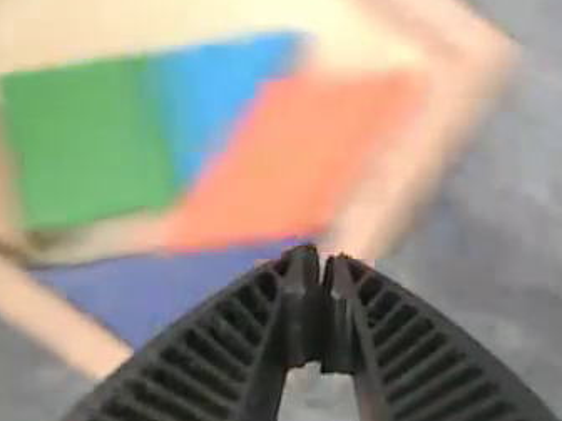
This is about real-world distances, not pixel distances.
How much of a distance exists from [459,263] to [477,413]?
98 millimetres

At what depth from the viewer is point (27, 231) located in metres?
0.18

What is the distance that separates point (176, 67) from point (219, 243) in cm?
4.3

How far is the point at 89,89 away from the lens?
0.599ft

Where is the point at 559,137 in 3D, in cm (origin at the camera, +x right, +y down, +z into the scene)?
(7.1, -1.8, 18.6)

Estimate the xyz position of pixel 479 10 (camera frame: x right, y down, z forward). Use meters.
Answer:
(0.050, -0.051, 0.185)

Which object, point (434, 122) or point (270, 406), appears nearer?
point (270, 406)

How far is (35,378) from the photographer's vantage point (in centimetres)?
18.7

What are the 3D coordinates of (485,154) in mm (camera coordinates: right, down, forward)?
(52, -14, 186)

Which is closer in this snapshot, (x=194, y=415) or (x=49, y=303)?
(x=194, y=415)

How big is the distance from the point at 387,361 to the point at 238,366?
0.068ft

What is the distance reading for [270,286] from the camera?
125mm

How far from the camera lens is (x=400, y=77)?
0.18 metres

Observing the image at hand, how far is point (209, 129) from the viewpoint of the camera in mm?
183

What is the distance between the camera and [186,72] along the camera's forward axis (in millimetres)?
183

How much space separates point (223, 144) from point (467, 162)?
61mm

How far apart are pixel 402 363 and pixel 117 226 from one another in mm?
99

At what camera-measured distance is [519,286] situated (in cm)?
18.7

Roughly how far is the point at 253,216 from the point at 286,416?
50 millimetres

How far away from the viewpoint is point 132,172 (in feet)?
0.60
